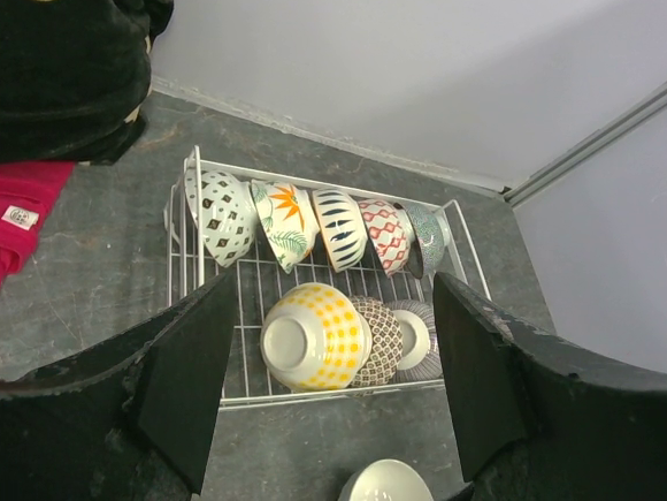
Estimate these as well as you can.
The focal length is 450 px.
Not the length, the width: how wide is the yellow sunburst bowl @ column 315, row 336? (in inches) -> 4.2 inches
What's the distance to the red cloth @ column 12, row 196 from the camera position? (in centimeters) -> 46.4 centimeters
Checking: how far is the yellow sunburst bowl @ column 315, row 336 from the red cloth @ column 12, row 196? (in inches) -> 13.7 inches
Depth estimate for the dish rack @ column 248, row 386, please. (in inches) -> 20.4 inches
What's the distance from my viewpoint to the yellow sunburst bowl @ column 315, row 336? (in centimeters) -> 43.5 centimeters
